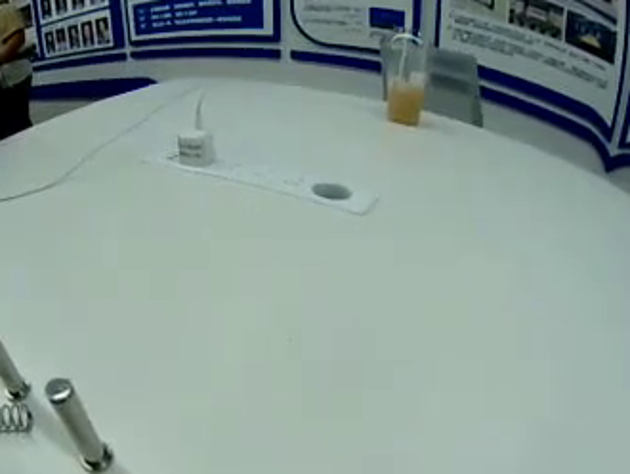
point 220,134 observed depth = 1.9ft
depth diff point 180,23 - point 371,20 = 1.3ft
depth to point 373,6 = 6.0ft
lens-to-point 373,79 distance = 6.7ft
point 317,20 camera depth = 6.5ft
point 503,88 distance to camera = 5.8ft
